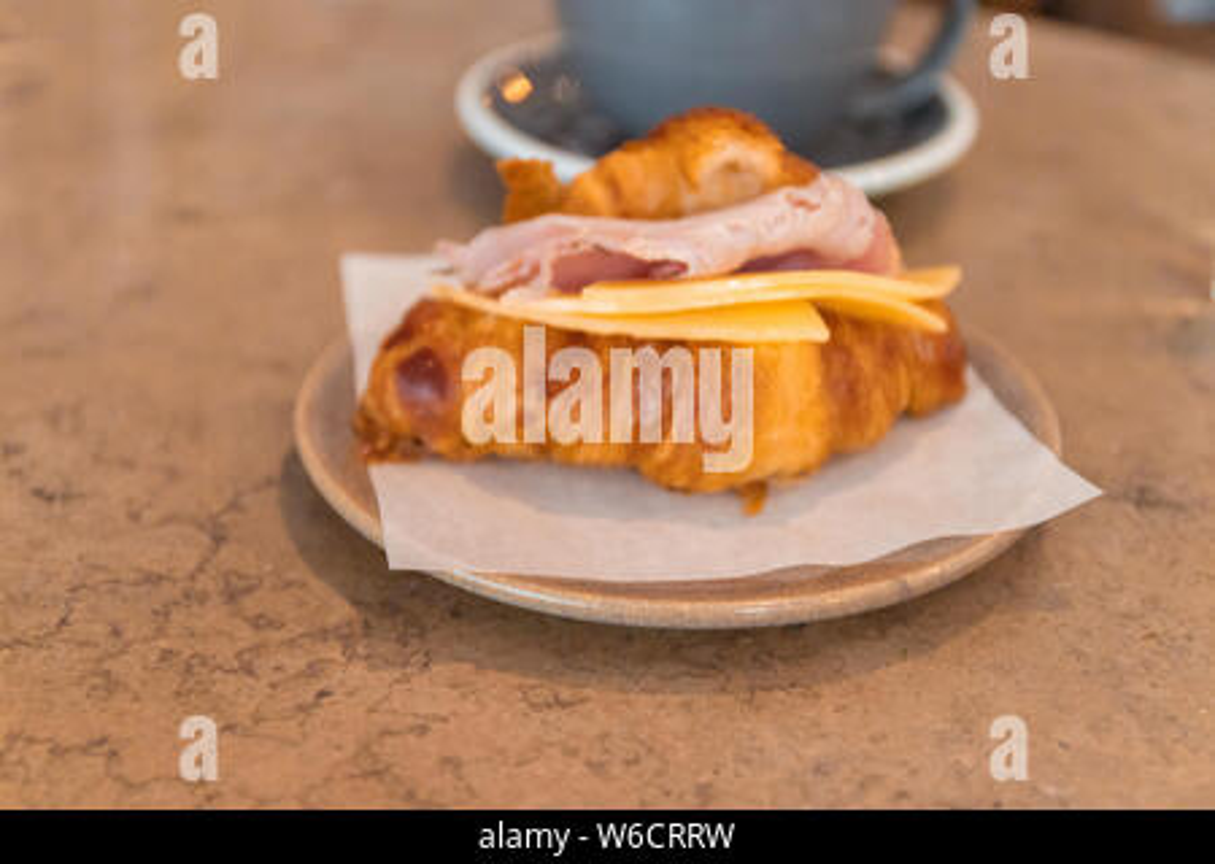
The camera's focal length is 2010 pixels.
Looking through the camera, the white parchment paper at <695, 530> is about 16.8 in away.
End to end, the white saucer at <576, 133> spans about 6.4 in.
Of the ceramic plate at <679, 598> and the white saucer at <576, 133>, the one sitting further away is the white saucer.
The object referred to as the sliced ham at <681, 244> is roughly 3.8 in long.
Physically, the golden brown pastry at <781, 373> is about 5.0 in in length.
